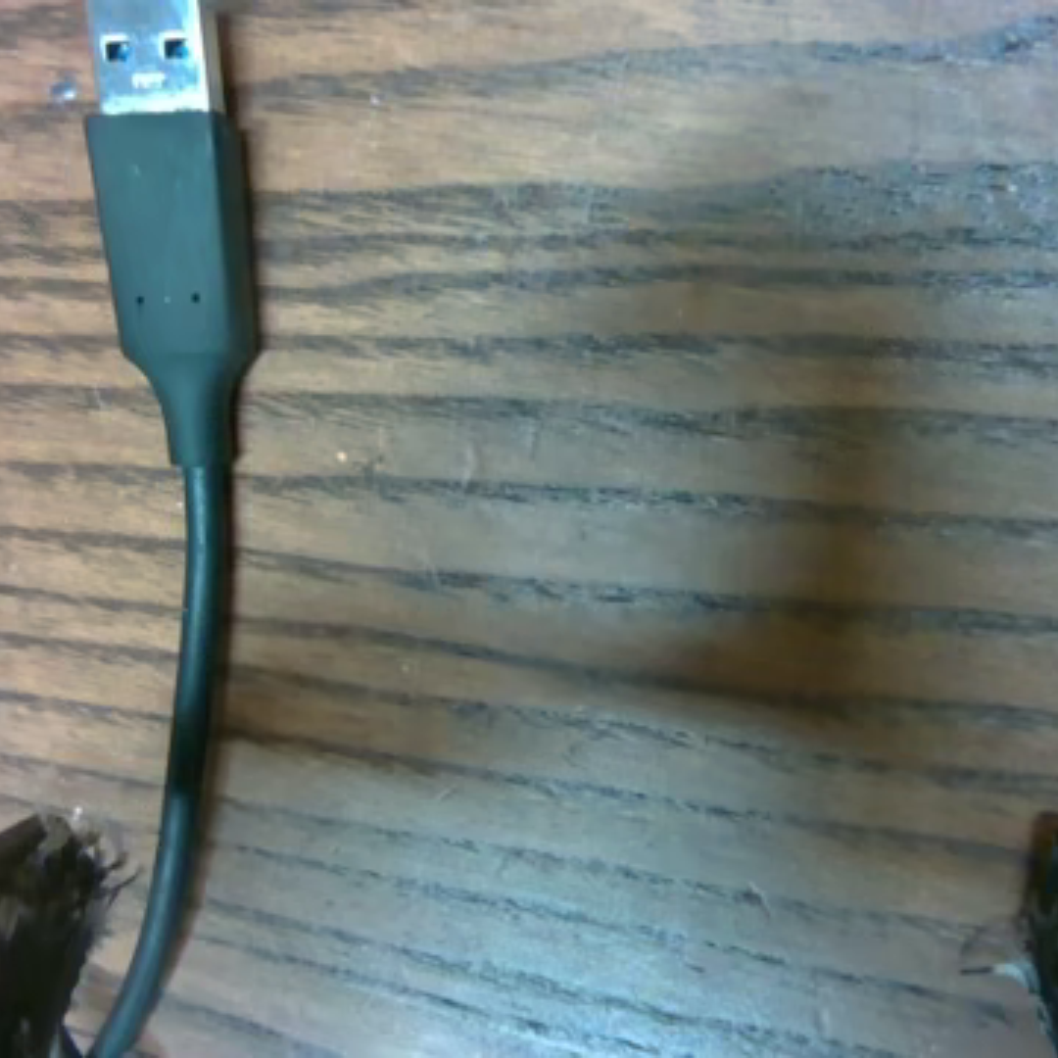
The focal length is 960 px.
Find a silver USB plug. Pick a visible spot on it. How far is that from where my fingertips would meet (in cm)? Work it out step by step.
Where the fingertips would meet: pixel (572, 873), depth ≈ 9.5 cm
Silver USB plug: pixel (166, 89), depth ≈ 9.6 cm
Ahead = object depth - fingertip depth = 9.6 - 9.5 = 0.1 cm
Right of the fingertips ≈ -4.1 cm
Down from the fingertips ≈ -7.9 cm
Straight-line distance = √(ahead² + right² + down²) = √(0.1² + (-4.1)² + (-7.9)²) = 8.9 cm
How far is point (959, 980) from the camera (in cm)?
10.0
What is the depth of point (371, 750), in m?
0.110
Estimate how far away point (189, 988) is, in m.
0.120
